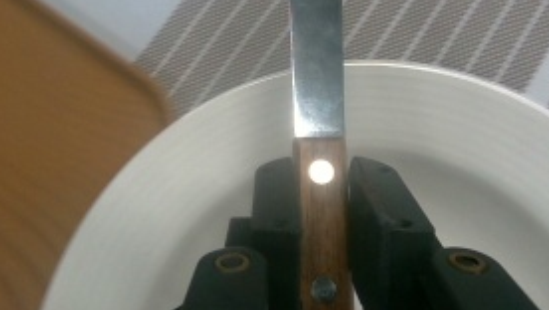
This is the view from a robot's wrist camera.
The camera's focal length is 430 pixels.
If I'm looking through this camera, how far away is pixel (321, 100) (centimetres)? 9.7 centimetres
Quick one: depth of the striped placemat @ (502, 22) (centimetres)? 19.1 centimetres
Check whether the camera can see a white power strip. no
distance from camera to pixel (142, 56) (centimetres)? 20.1 centimetres
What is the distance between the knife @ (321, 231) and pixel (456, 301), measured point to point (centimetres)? 3.4 centimetres
